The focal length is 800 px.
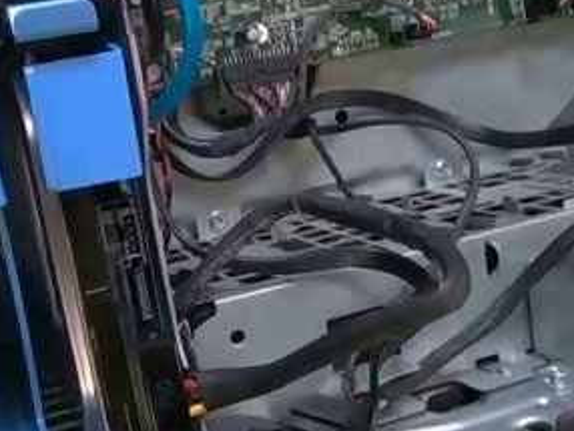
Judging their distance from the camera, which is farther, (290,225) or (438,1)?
(438,1)

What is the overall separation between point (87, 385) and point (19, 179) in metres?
0.049

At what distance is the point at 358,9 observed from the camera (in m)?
0.328

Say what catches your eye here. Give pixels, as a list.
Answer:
- black disk wire [304,363]

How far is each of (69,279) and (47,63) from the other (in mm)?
47

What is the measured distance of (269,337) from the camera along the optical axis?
0.241m

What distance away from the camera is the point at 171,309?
6.92 inches

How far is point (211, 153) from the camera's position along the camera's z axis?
0.307 m

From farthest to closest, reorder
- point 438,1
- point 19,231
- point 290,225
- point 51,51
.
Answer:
point 438,1 > point 290,225 > point 19,231 > point 51,51

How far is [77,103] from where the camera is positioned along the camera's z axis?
15.6 centimetres

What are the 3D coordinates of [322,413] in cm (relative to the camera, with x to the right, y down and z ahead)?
(0.9, 5.6, 22.8)

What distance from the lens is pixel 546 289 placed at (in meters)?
0.268

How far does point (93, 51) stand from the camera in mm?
161

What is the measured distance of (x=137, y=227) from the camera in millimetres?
169

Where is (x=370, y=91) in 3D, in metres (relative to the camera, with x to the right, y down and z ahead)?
(0.033, -0.052, 0.341)

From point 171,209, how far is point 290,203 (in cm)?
4.7

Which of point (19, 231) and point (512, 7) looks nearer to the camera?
point (19, 231)

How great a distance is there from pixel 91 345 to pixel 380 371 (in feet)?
0.334
